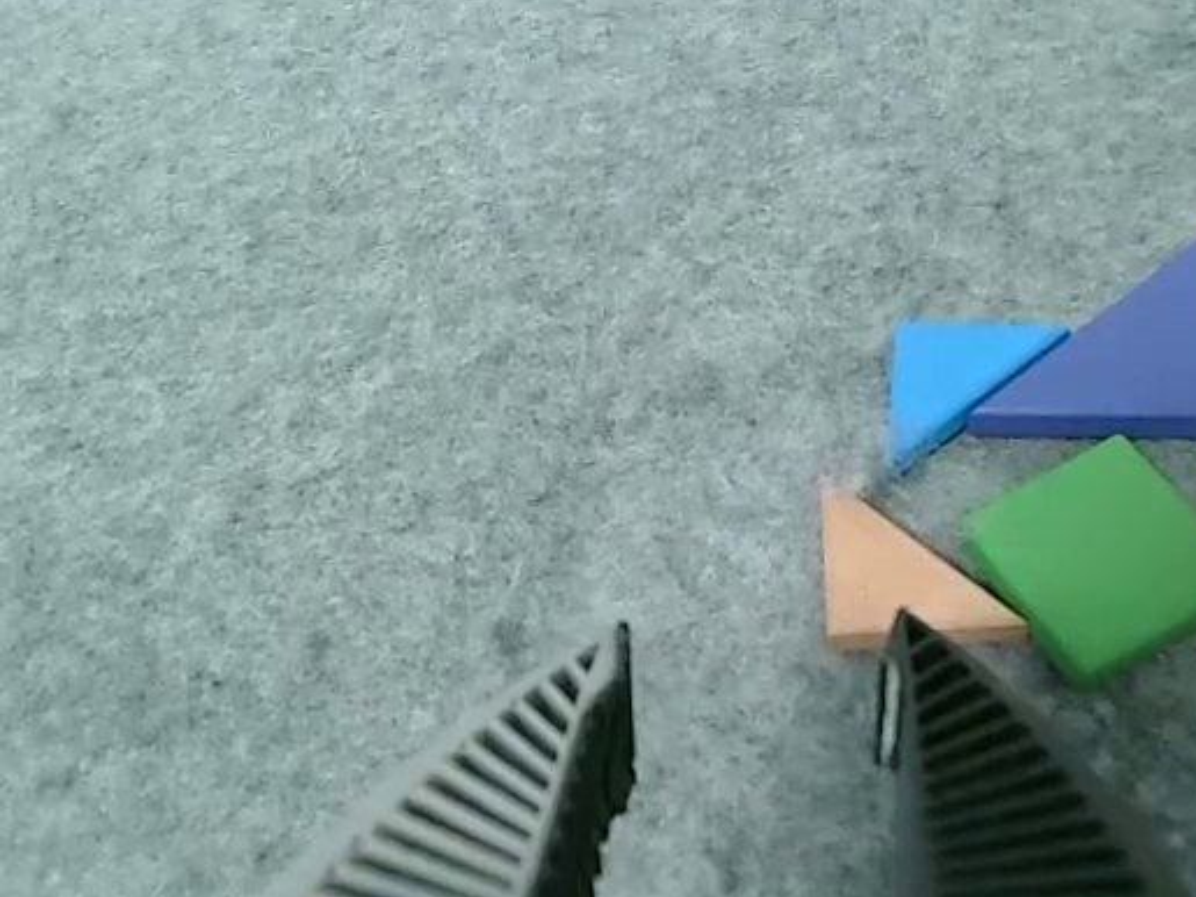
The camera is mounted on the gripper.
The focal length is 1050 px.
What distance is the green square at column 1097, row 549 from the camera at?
About 17.1 centimetres.
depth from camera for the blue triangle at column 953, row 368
About 19.7 centimetres.
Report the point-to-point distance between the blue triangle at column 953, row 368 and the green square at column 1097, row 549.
About 4.5 centimetres.
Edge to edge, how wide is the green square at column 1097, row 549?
About 3.4 centimetres.
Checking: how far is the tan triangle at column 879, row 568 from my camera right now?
About 17.8 centimetres.
